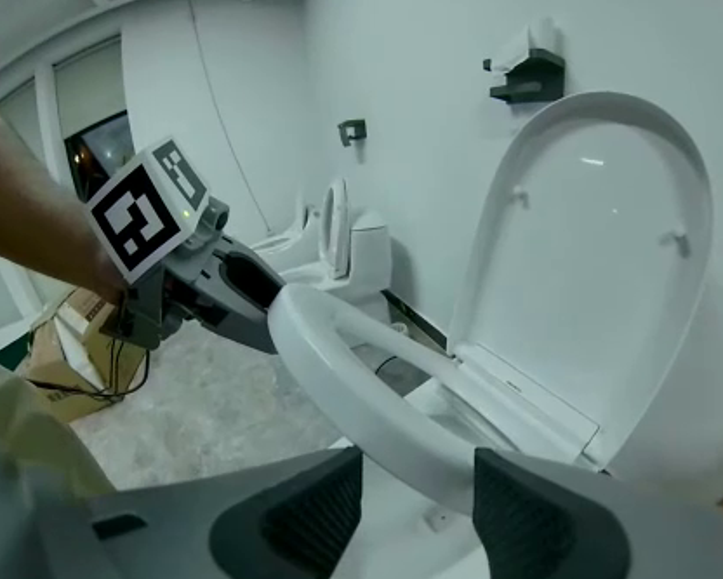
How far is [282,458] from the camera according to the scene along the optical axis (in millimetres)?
899

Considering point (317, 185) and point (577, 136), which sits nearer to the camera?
point (577, 136)

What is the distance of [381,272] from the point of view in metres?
1.257

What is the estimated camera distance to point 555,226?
35.7 centimetres

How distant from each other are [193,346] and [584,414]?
2.092 m

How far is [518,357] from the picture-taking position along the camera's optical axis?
448 millimetres

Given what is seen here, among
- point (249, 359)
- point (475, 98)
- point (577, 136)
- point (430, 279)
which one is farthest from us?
point (249, 359)

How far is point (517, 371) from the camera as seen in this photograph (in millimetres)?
448

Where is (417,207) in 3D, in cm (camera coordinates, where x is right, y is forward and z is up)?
(24.4, 114.2, 37.0)

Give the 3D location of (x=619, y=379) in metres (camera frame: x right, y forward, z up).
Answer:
(0.391, 0.267, -0.131)

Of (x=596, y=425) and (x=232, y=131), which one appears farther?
(x=232, y=131)

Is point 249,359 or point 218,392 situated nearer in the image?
point 218,392

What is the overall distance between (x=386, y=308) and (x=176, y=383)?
1.324 metres

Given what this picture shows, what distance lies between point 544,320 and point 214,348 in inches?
71.99

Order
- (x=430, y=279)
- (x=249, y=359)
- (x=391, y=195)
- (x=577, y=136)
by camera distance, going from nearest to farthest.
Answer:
(x=577, y=136)
(x=430, y=279)
(x=391, y=195)
(x=249, y=359)

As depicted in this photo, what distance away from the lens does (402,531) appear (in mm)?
480

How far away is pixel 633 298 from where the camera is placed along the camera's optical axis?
25.1 cm

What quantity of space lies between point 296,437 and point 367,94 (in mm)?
1674

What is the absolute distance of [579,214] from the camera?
316 mm

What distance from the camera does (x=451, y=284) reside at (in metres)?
1.065

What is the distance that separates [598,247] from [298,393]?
4.080 feet

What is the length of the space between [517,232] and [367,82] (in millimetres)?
1289

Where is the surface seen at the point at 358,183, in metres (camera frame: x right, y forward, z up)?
(-0.031, 1.708, 0.699)
